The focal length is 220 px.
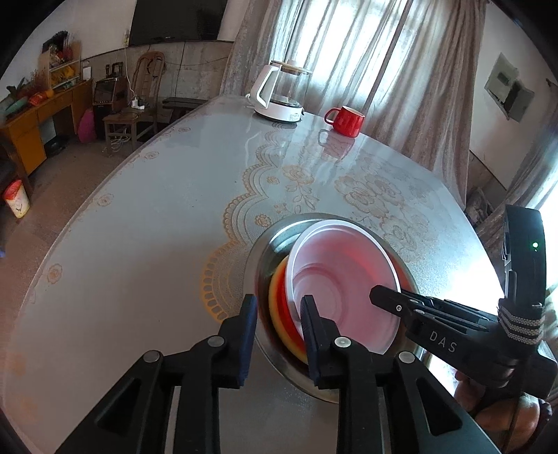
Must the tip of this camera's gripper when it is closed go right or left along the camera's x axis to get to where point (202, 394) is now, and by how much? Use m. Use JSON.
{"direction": "left", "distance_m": 0.022}

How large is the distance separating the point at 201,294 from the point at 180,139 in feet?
1.050

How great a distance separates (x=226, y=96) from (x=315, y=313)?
30.46 inches

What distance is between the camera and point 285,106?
477mm

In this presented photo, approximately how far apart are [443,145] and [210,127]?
185.3 centimetres

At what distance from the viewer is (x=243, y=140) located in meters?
0.396

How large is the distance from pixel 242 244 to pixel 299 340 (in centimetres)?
13.9

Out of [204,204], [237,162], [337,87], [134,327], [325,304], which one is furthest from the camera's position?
[337,87]

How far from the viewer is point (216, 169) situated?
1.007ft

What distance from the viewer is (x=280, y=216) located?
0.278 m

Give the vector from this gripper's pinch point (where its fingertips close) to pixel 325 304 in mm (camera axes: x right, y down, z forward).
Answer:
(47, 23, 66)

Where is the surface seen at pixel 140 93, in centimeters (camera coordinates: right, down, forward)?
(-130.1, -143.9, 134.9)

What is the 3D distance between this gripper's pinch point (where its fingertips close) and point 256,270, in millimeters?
32

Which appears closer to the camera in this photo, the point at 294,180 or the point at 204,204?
the point at 204,204

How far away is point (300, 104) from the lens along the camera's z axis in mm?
508

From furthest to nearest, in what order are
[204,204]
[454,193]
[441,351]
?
[454,193] → [204,204] → [441,351]

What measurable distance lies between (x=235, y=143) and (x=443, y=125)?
1797 mm

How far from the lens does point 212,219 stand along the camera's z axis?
0.244 metres

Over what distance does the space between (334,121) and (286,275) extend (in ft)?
2.110

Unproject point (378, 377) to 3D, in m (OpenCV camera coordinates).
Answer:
(0.038, 0.050, 0.063)

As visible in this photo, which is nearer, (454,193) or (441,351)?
(441,351)

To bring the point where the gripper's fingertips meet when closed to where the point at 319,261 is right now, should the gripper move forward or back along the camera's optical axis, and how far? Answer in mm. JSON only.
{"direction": "forward", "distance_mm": 68}

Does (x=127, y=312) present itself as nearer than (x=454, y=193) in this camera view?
Yes

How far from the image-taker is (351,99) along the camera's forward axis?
1.388m

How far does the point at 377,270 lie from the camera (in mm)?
184

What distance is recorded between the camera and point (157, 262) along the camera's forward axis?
0.620 ft

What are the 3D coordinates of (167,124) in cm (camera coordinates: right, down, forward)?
(-104.5, -114.6, 162.7)
